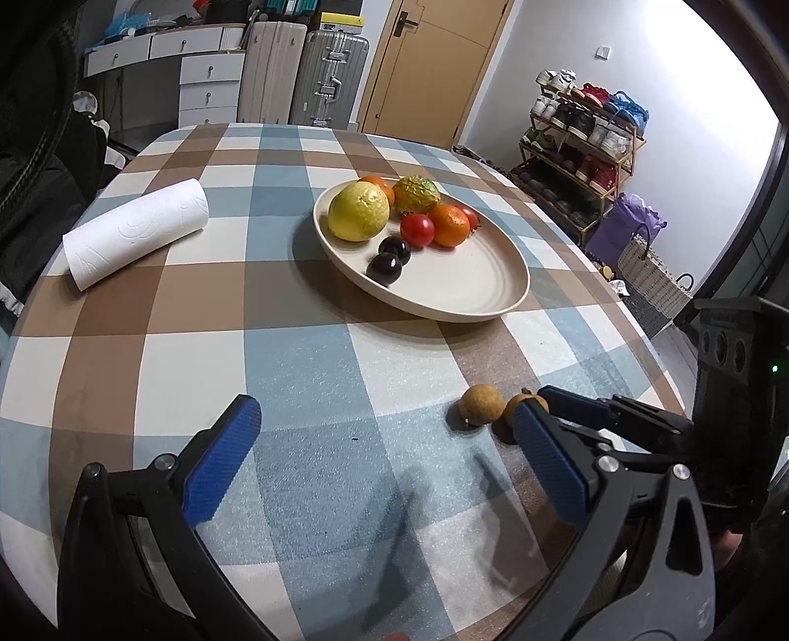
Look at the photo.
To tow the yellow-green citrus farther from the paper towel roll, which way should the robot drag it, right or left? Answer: right
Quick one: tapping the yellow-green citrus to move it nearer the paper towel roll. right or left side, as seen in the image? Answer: right
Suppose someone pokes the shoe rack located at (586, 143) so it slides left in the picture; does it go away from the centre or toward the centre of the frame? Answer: toward the centre
